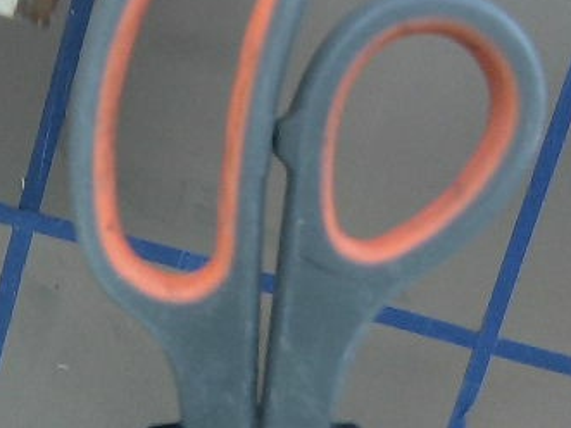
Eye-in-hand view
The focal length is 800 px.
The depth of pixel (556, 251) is 42.3 cm.
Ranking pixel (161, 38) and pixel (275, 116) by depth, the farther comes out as pixel (161, 38).
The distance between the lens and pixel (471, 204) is 14.6 cm.
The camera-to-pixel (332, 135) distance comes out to 13.7 cm.
